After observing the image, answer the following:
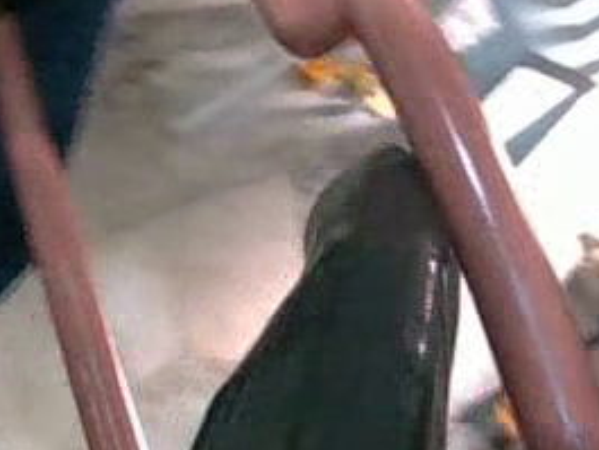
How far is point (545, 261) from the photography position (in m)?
0.082

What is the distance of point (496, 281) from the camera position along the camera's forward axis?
0.081 metres

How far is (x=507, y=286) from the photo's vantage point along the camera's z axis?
8.0 cm

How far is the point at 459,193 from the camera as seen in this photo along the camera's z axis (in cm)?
8.4

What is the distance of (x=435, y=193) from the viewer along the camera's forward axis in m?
0.085
